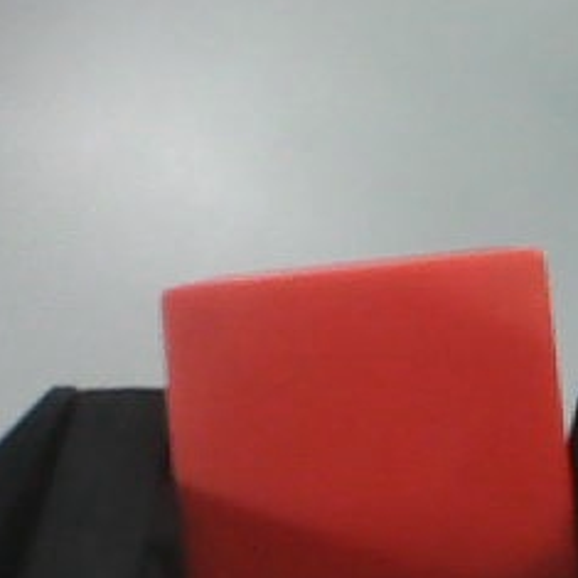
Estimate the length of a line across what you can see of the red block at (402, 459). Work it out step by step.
Actual span ≈ 3.7 cm
Edges: (177, 484), (563, 442)
Apparent span = √((563 − 177)² + (484 − 442)²) = 388 px
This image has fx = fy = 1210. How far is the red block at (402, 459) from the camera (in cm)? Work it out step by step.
Distance = focal length × actual span ÷ apparent span = 1210 × 3.7 ÷ 388 = 11.5 cm
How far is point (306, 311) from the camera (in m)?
0.12
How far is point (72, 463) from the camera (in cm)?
10.9
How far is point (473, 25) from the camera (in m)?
1.40
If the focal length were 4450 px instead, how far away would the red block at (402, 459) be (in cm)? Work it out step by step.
Distance = focal length × actual span ÷ apparent span = 4450 × 3.7 ÷ 388 = 42.4 cm
